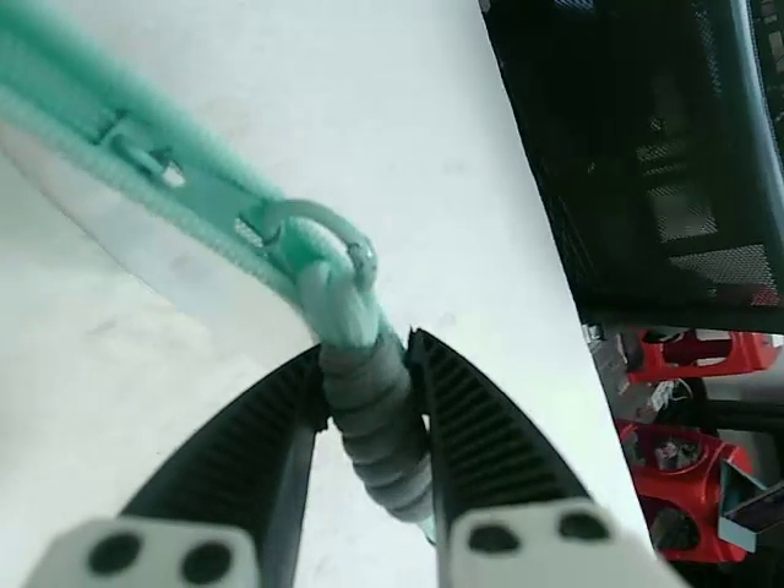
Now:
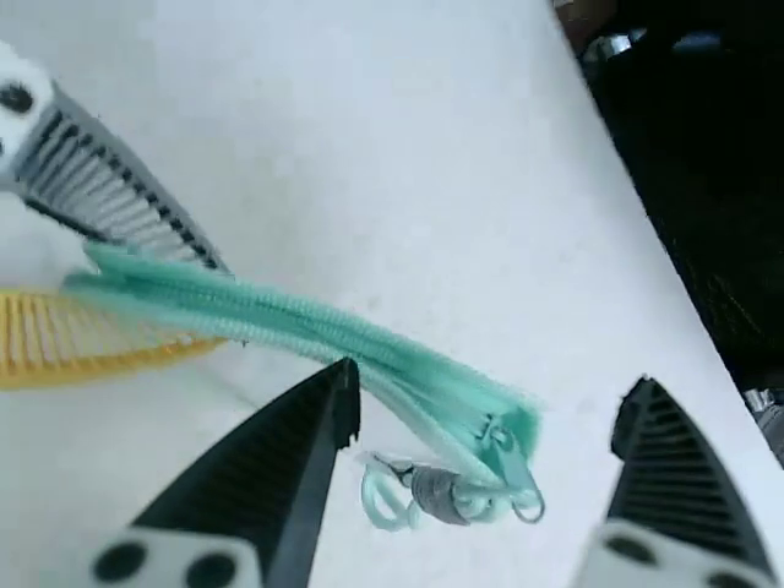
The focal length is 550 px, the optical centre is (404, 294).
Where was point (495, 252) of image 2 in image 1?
[394, 218]
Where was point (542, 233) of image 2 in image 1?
[439, 208]
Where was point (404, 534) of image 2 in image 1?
hidden
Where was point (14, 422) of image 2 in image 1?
out of view
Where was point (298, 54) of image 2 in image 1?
out of view
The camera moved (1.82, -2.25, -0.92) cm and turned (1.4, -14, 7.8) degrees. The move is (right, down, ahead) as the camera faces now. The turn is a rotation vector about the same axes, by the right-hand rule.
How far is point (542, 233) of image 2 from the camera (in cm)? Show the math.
Match in image 1: (439, 208)
Lens distortion: small
Without the rotation = (439, 208) rotated by (-1.4, 14, -7.8) degrees = (566, 205)
Shift in y = 205 - 233 = -28 px
Pixels from centre = 205 - 294 = -89 px
Depth = (focal length * move down - pixels from centre * move ahead) / shift = (550 * (-2.25) - (-89) * (-0.92)) / (-28) = (-1237.5 - 81.88) / (-28) = -1319.38 / (-28) = 47.1 cm
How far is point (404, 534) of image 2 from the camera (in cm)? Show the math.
Match in image 1: hidden, so can't triangulate
Estimated depth ~ 34.8 cm
